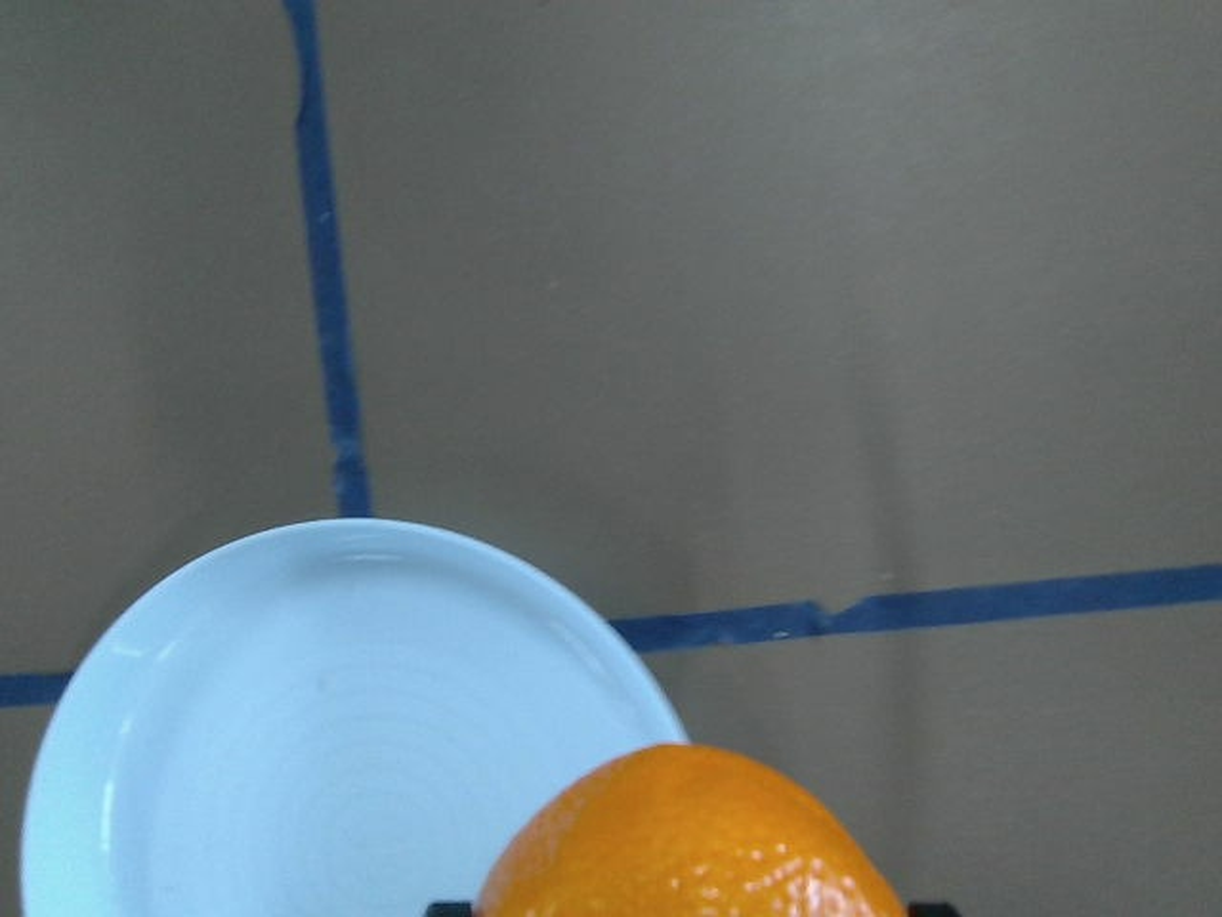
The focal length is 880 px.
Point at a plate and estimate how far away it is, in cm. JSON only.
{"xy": [325, 721], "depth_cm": 25.5}
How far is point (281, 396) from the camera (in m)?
0.26
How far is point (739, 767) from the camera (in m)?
0.16
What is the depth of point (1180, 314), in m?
0.24
